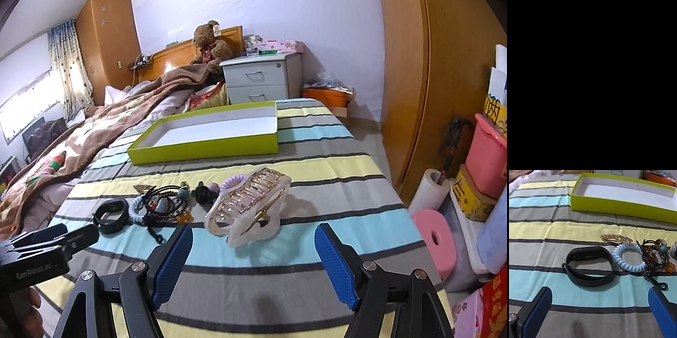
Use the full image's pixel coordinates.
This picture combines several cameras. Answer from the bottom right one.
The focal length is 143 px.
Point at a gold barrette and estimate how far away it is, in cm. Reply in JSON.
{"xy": [616, 238], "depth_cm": 22.3}
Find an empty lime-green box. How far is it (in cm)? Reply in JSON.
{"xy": [632, 207], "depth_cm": 25.9}
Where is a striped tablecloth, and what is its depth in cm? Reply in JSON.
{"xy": [520, 234], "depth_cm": 21.6}
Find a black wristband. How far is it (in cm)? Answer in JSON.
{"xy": [590, 267], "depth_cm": 18.6}
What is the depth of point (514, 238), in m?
0.21
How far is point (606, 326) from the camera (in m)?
0.14
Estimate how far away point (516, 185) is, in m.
0.49
